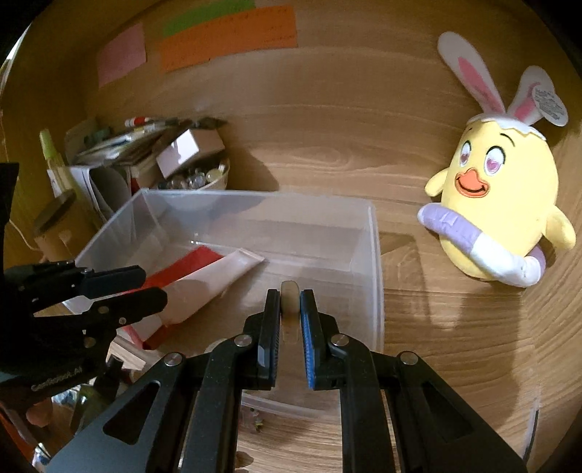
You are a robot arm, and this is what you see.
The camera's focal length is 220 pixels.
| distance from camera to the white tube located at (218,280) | 19.8 centimetres |
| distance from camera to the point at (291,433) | 11.5 centimetres |
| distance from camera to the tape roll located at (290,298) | 12.1 centimetres |
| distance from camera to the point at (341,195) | 31.9 centimetres |
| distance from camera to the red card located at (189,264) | 22.5 centimetres |
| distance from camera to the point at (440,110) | 19.5 centimetres |
